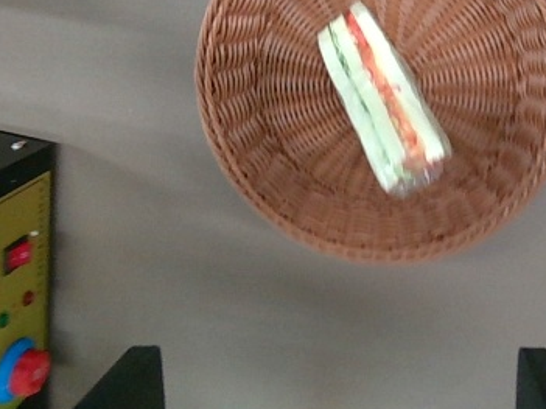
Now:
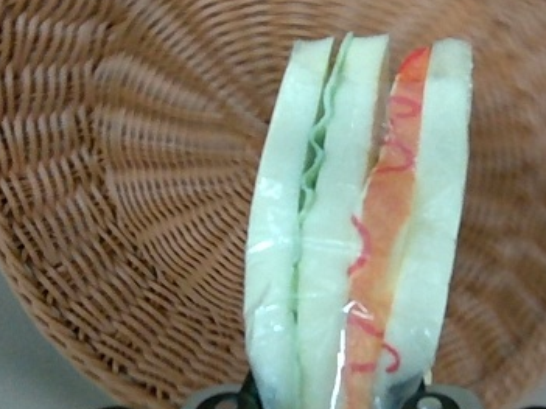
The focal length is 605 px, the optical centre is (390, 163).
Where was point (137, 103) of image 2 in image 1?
[288, 98]
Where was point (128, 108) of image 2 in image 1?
[284, 103]
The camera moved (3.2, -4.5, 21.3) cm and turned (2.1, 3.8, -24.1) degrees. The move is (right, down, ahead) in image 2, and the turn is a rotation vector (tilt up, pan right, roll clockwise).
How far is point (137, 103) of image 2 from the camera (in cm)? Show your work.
Match in image 1: (288, 98)
Lens distortion: small
Corrected for the turn = (288, 98) rotated by (-2.1, -3.8, 24.1) degrees = (279, 75)
Shift in x = 279 - 137 = 142 px
Pixels from centre = 279 - 390 = -111 px
Depth = (focal length × move right - pixels from centre × move ahead) / shift = (605 × 3.2 - (-111) × 21.3) / 142 = (1936 - (-2364.3)) / 142 = 4300.3 / 142 = 30.3 cm
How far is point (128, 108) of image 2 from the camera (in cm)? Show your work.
Match in image 1: (284, 103)
Lens distortion: small
Corrected for the turn = (284, 103) rotated by (-2.1, -3.8, 24.1) degrees = (273, 77)
Shift in x = 273 - 128 = 145 px
Pixels from centre = 273 - 390 = -117 px
Depth = (focal length × move right - pixels from centre × move ahead) / shift = (605 × 3.2 - (-117) × 21.3) / 145 = (1936 - (-2492.1)) / 145 = 4428.1 / 145 = 30.5 cm
